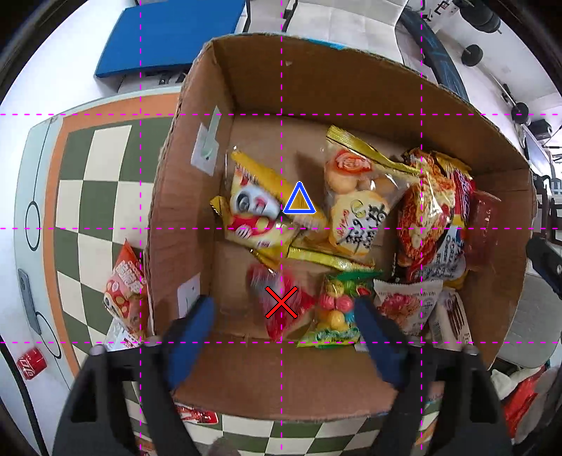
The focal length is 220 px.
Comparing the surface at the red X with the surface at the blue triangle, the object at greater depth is the surface at the red X.
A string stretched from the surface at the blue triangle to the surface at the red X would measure 90 millimetres.
